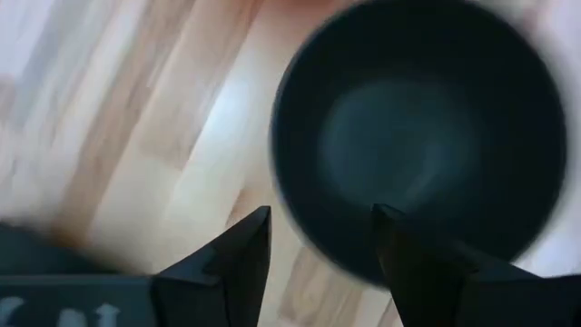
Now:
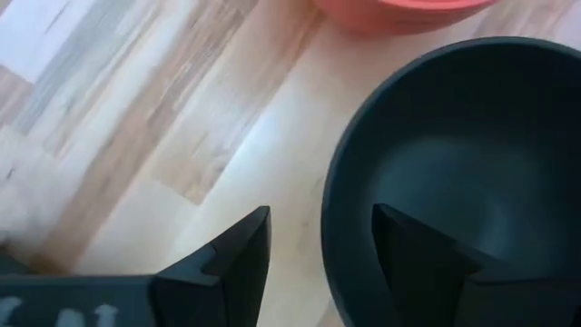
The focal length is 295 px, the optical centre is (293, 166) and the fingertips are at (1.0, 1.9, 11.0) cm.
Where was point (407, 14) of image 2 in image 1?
out of view
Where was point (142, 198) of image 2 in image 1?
[132, 171]
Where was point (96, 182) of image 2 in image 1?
[90, 162]
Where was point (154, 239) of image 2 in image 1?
[148, 206]
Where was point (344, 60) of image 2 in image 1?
[295, 19]
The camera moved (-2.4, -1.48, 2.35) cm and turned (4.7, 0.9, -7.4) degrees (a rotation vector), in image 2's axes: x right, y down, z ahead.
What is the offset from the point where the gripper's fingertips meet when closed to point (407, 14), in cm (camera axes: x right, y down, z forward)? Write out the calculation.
Same point in image 1: out of view, so can't triangulate
Depth by eye ≈ 12.7 cm
Right of the camera = (x - centre x) · depth / focal length = (407 - 293) · 12.7 / 295 = 4.9 cm
Down from the camera = (y - centre y) · depth / focal length = (14 - 166) · 12.7 / 295 = -6.5 cm
Offset = (right, down, depth) - fingertips = (4.9, -6.5, 12.7) - (1.0, 1.9, 11.0) = (3.9, -8.4, 1.7) cm
Between the fingers? no
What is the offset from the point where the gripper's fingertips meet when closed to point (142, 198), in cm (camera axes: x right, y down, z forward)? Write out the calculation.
Same point in image 1: (132, 171)
Lens distortion: small
Corrected for the turn = (132, 171) rotated by (-4.7, -0.9, 7.4) degrees = (125, 174)
Disparity in y = 174 - 198 = -24 px
Pixels from centre = 174 - 166 = 8 px
Depth = (focal length · move down - pixels from centre · move ahead) / disparity = (295 · (-1.48) - 8 · 2.35) / (-24) = (-436.6 - 18.8) / (-24) = -455.4 / (-24) = 19.0 cm
Right of the camera = (x - centre x) · depth / focal length = (142 - 293) · 19.0 / 295 = -9.7 cm
Down from the camera = (y - centre y) · depth / focal length = (198 - 166) · 19.0 / 295 = 2.1 cm
Offset = (right, down, depth) - fingertips = (-9.7, 2.1, 19.0) - (1.0, 1.9, 11.0) = (-10.7, 0.2, 8.0) cm
Between the fingers? no
